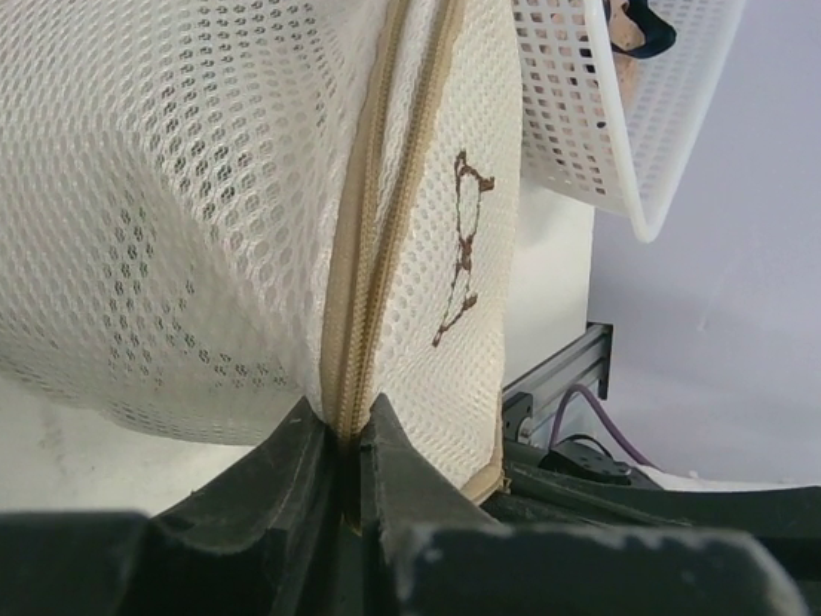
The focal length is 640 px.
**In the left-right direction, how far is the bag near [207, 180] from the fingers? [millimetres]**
It comes to 32 millimetres left.

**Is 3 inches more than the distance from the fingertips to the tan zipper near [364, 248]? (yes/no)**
yes

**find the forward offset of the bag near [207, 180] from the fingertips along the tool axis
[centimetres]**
It's 3.5 centimetres.

